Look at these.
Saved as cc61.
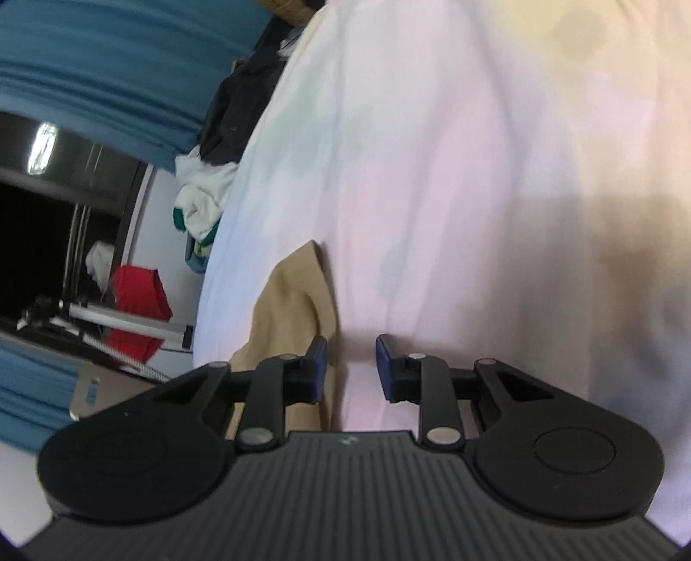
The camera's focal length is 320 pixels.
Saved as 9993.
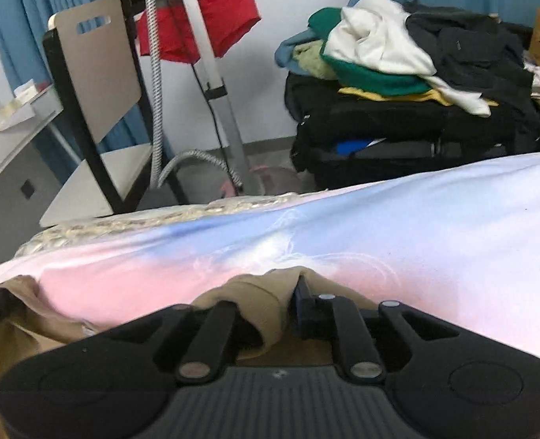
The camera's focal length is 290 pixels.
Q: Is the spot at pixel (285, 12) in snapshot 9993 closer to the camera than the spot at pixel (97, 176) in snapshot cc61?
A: yes
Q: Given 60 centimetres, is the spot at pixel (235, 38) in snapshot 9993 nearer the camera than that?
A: no
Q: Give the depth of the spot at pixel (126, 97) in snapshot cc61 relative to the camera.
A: approximately 93.7 centimetres
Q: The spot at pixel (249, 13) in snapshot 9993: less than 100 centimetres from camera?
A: yes
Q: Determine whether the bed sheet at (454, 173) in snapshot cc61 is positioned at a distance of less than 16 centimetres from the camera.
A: yes
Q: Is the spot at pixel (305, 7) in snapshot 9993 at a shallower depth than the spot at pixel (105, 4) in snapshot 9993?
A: no
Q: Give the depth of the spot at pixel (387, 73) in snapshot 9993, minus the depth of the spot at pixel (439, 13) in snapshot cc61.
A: 46.9 centimetres
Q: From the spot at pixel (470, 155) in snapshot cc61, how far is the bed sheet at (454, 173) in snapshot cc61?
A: approximately 1.0 centimetres
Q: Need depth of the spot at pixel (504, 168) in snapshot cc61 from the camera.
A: approximately 10.6 centimetres
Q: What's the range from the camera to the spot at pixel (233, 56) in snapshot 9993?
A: approximately 113.7 centimetres
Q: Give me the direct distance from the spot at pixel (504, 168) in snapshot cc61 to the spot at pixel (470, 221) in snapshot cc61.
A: approximately 2.4 centimetres
